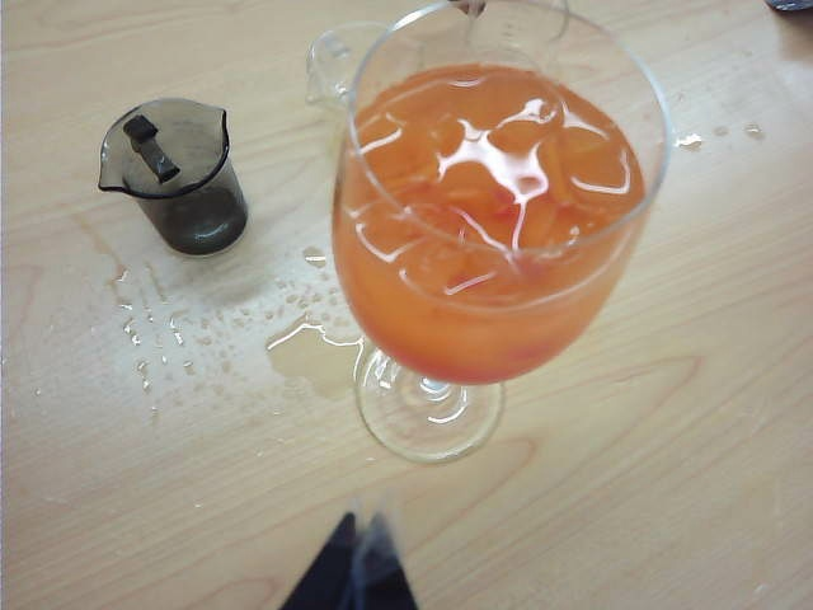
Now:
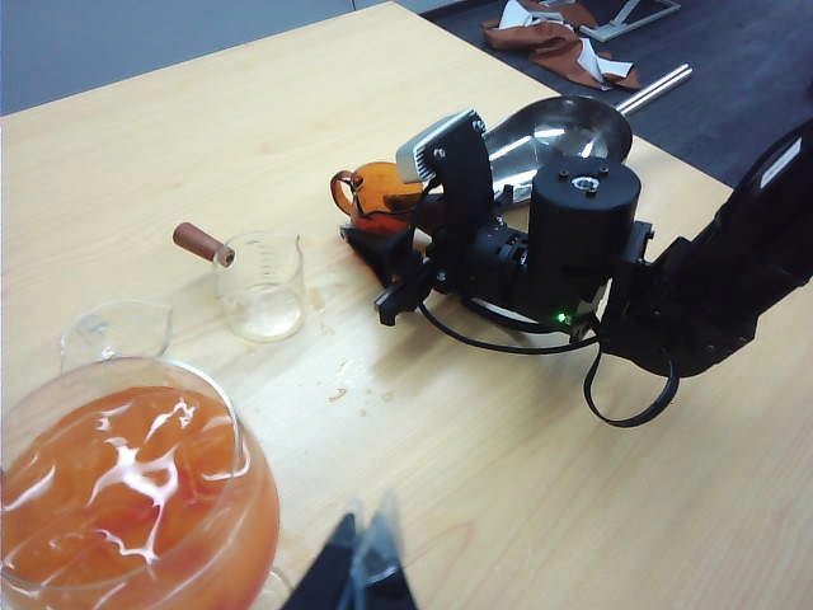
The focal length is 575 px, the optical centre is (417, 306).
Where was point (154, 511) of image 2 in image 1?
[514, 208]
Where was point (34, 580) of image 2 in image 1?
[390, 242]
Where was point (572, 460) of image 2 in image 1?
out of view
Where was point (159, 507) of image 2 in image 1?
[520, 205]
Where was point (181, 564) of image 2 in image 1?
[561, 268]
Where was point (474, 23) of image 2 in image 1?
out of view
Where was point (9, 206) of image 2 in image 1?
out of view
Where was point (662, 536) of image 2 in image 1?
out of view
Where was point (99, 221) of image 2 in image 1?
out of view
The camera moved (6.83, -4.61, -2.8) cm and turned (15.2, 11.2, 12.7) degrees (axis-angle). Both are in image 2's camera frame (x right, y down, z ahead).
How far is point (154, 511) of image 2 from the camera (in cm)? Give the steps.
Match in image 1: (514, 208)
Lens distortion: small
Without the rotation = (514, 208) rotated by (-15.2, -11.2, -12.7) degrees = (394, 355)
Parallax in x = 394 − 154 = 240 px
Pixels from centre = 394 − 417 = -23 px
Depth = (focal length × move right − pixels from centre × move ahead) ÷ parallax = (575 × 6.83 − (-23) × (-2.8)) ÷ 240 = (3927.25 − 64.4) ÷ 240 = 3862.85 ÷ 240 = 16.1 cm
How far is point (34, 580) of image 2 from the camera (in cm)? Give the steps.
Match in image 1: (390, 242)
Lens distortion: small
Without the rotation = (390, 242) rotated by (-15.2, -11.2, -12.7) degrees = (278, 416)
Parallax in x = 278 − 34 = 244 px
Pixels from centre = 278 − 417 = -139 px
Depth = (focal length × move right − pixels from centre × move ahead) ÷ parallax = (575 × 6.83 − (-139) × (-2.8)) ÷ 244 = (3927.25 − 389.2) ÷ 244 = 3538.05 ÷ 244 = 14.5 cm
